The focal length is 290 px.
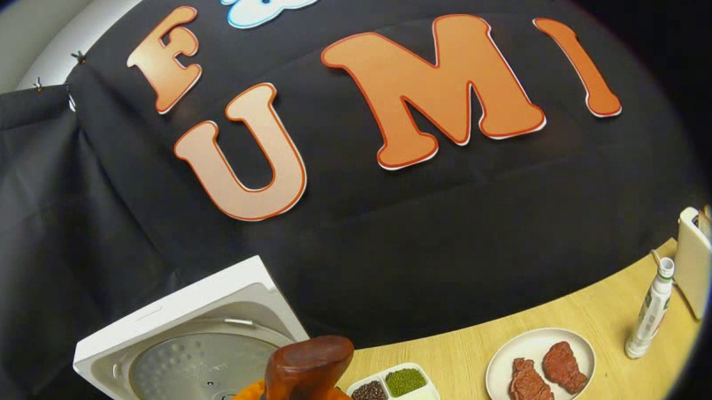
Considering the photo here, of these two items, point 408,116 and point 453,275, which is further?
point 453,275

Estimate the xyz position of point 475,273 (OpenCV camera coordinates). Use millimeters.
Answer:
(270, 164, 565)

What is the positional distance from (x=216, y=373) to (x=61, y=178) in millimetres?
743

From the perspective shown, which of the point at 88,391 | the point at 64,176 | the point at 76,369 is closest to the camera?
the point at 76,369

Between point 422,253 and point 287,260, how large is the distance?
30.6 cm

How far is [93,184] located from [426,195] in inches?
33.00

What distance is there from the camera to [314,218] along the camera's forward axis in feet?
1.904

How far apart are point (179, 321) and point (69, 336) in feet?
1.779

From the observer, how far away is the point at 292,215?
23.00 inches

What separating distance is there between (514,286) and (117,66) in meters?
1.205

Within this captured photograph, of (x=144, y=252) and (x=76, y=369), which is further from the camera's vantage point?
(x=144, y=252)

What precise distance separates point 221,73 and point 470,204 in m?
0.576

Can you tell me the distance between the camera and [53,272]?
326 mm

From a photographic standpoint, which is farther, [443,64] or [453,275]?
[453,275]

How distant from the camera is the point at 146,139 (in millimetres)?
574

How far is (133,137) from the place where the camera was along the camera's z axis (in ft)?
1.873

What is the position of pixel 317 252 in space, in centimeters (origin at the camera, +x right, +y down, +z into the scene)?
(-8.4, 13.2, 60.7)

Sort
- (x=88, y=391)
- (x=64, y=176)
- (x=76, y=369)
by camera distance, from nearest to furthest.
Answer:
(x=76, y=369) < (x=88, y=391) < (x=64, y=176)

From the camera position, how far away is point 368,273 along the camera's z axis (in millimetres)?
605

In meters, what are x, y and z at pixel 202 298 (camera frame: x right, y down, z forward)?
(-0.102, 0.074, 0.159)

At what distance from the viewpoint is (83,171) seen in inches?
20.11

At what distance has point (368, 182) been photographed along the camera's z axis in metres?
0.540

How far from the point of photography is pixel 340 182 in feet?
1.799
